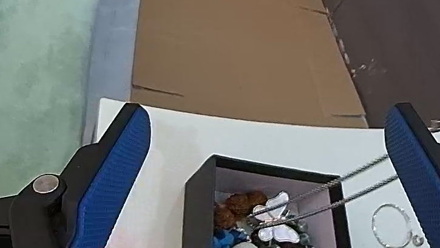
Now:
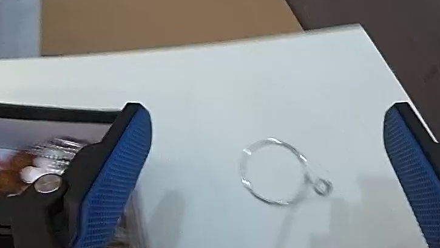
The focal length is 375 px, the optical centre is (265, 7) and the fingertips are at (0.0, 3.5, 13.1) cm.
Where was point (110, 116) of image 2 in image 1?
[331, 178]
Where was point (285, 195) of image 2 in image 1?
[397, 243]
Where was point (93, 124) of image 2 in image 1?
[314, 183]
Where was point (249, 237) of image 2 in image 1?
out of view
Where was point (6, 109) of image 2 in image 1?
[252, 165]
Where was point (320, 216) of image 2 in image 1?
out of view
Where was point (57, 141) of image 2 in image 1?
[278, 193]
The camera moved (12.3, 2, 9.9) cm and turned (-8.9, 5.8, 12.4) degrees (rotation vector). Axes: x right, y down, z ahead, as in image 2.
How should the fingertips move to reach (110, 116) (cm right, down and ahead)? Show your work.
Same point in image 1: (331, 178)
Lens distortion: too large to triangulate
Estimated depth ≈ 17.8 cm
Right of the camera ≈ -8.1 cm
Down from the camera ≈ 5.7 cm
Offset = (right, down, depth) − fingertips = (-8.1, 5.7, 17.8) − (0.0, 3.5, 13.1) = (-8.1, 2.2, 4.7) cm
Would closing now pinch that exact spot? no
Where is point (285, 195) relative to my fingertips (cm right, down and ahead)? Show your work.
Same point in image 1: (397, 243)
Lens distortion: too large to triangulate
Estimated depth ≈ 23.9 cm
Right of the camera ≈ 1.4 cm
Down from the camera ≈ 13.2 cm
Offset = (right, down, depth) − fingertips = (1.4, 13.2, 23.9) − (0.0, 3.5, 13.1) = (1.4, 9.7, 10.8) cm
Would closing now pinch that exact spot? no
